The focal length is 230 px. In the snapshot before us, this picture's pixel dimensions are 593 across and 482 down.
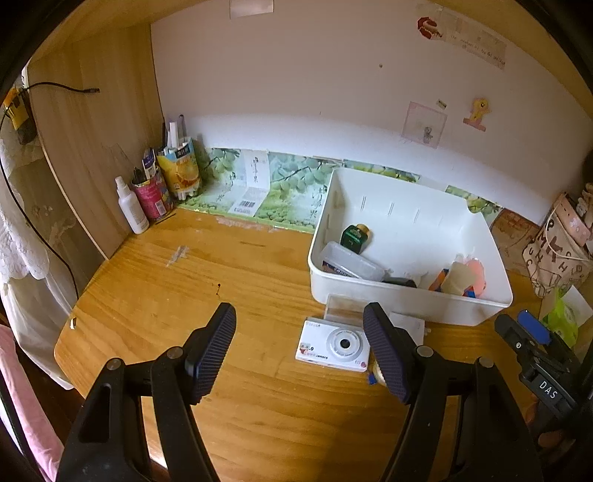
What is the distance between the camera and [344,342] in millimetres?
256

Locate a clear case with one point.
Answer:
[352, 262]

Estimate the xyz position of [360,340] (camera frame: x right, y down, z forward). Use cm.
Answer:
(7.8, 11.5, 25.8)

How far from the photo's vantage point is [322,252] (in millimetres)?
301

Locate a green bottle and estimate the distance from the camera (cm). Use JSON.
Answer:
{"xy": [355, 235], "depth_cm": 34.8}

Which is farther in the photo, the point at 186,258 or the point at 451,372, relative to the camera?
the point at 186,258

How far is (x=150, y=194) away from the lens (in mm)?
385

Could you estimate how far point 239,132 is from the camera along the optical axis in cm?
40.6

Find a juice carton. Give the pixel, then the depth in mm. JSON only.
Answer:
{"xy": [180, 172], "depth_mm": 417}

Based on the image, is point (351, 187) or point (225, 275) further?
point (351, 187)

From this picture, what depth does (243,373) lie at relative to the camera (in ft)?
0.810

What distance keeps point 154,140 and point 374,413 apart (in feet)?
2.084

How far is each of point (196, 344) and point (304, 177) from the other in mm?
417

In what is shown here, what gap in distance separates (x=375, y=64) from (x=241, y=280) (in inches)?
15.85

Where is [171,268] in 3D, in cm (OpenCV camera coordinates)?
(-21.6, 3.6, 35.0)

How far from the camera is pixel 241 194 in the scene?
1.591 ft

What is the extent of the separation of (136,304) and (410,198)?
0.531 metres

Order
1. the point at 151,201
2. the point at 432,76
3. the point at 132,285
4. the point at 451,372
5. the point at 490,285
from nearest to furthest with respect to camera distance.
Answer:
the point at 451,372 → the point at 432,76 → the point at 490,285 → the point at 132,285 → the point at 151,201

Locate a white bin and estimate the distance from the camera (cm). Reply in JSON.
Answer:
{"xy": [408, 300], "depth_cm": 24.9}

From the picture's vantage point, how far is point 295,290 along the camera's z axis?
1.081ft

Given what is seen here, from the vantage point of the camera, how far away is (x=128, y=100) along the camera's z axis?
286mm
